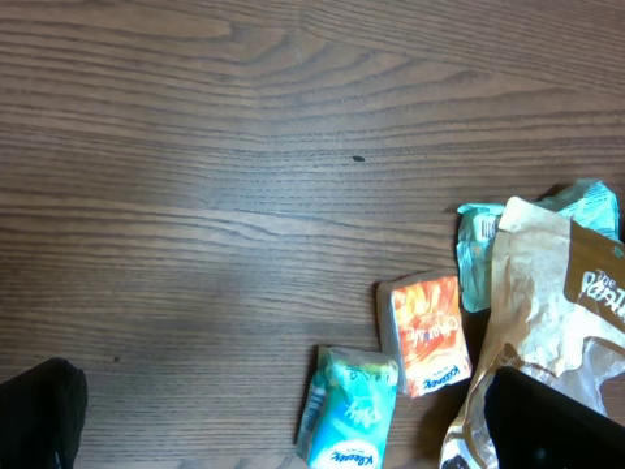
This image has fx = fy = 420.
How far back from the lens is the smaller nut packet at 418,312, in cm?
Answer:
Approximately 27.7 centimetres
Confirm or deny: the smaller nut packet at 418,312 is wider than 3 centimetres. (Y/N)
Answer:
Y
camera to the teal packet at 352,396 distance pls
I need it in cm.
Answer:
Approximately 25.8 centimetres
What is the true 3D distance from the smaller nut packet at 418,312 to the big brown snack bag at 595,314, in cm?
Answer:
Approximately 10.5 centimetres
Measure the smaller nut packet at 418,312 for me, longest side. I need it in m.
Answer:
Approximately 0.077 metres
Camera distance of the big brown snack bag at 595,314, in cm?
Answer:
Approximately 25.7 centimetres
